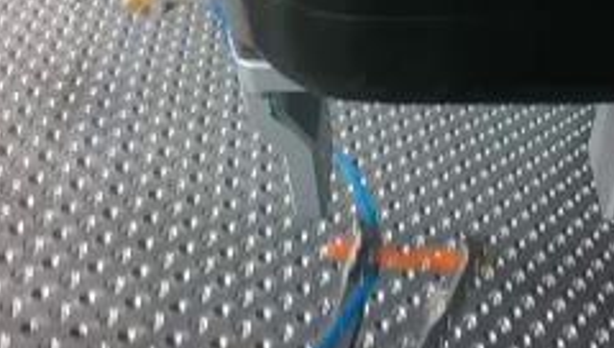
Question: the camera and the spot at x=239, y=269 more than 50 centimetres apart? Reply YES or NO.
Answer: NO

Question: Need to know the nearer one: the clip at x=410, y=257 or the spot at x=83, y=346.
Answer: The clip at x=410, y=257

Question: From the camera, how far is the spot at x=425, y=236?
Answer: Around 46.4 centimetres

Question: Let me know the depth of the spot at x=67, y=287.
Answer: Around 37.9 centimetres

Question: Give me the range from the camera to the spot at x=139, y=93.
Answer: Around 52.4 centimetres

Question: The spot at x=571, y=246 — depth?
Answer: Around 48.8 centimetres

Question: I want to know how far the spot at x=477, y=313 is from the camera.
Answer: Around 42.0 centimetres

